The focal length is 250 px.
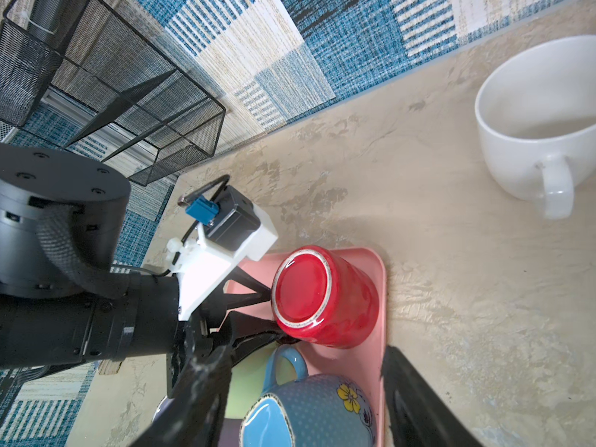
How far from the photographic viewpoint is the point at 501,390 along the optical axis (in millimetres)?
192

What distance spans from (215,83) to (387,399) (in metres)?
0.59

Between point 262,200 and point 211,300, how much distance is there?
303mm

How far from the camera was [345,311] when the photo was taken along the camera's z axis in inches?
8.97

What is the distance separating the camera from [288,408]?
0.599 ft

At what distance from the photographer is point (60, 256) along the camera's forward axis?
0.433ft

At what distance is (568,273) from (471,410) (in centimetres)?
12.9

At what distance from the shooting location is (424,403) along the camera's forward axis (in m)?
0.07

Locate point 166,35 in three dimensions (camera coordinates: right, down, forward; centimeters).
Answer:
(-24.1, -32.4, 46.7)

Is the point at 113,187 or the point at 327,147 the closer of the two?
the point at 113,187

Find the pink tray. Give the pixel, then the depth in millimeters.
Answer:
(348, 361), 270 millimeters

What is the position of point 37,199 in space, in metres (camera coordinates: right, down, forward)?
(-0.122, -0.011, 0.122)

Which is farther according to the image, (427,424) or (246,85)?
(246,85)

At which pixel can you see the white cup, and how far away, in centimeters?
(557, 116), 21.0 centimeters

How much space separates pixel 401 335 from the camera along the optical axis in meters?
0.25

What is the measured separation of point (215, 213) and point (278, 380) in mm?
170

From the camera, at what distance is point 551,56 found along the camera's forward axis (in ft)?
0.57

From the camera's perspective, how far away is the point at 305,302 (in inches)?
9.10

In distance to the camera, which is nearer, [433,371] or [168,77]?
[433,371]
